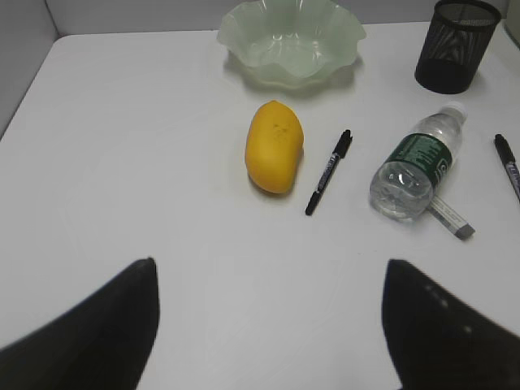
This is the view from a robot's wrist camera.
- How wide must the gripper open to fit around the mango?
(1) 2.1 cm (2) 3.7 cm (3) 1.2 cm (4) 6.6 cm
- 4
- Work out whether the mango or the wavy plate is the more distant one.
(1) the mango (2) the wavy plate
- 2
